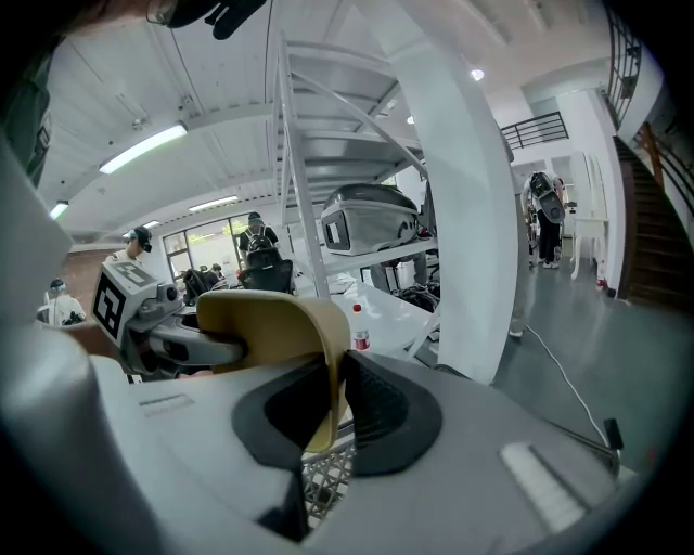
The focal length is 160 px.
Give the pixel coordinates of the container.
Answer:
(284, 324)

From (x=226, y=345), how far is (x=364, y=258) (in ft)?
1.41

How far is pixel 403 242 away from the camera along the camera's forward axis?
611mm

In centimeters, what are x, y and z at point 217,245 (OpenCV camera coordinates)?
(-378.9, -81.1, 414.3)

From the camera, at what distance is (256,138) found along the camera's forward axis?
192.2 centimetres

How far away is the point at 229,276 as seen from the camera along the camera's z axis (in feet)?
14.09

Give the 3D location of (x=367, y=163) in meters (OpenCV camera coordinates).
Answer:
(0.108, -0.528, 0.700)

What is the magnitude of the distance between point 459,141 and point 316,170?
1.973 ft

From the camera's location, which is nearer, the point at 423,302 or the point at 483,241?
the point at 483,241

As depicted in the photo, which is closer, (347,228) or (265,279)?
(347,228)

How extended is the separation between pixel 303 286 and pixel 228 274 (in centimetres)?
395.7

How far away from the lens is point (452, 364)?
0.57 m

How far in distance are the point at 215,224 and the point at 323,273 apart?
5402 mm

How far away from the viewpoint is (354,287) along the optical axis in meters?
1.46

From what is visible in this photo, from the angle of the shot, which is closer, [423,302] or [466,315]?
[466,315]

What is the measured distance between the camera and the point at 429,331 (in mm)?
653

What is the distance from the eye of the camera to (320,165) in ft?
2.14

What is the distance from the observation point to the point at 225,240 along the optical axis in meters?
4.19
